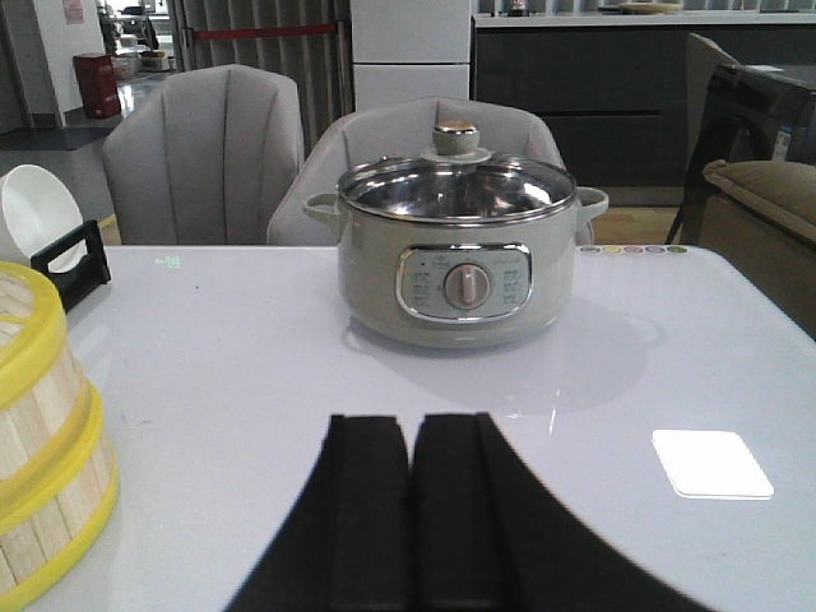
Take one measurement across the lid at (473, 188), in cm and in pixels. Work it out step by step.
Actual span ≈ 22.6 cm
Edge pixels: (341, 195), (574, 184)
Apparent span = √((574 − 341)² + (195 − 184)²) = 233 px
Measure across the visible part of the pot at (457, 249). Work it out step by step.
Actual span ≈ 17.9 cm
Edge pixels: (452, 161), (469, 346)
Apparent span = √((469 − 452)² + (346 − 161)²) = 186 px
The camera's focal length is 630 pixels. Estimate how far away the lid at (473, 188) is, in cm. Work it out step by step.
Depth = focal length × actual span / apparent span = 630 × 22.6 / 233 = 61.1 cm
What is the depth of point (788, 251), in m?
1.290
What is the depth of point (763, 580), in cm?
36.7
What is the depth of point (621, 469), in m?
0.456
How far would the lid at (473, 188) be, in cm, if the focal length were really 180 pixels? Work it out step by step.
Depth = focal length × actual span / apparent span = 180 × 22.6 / 233 = 17.5 cm
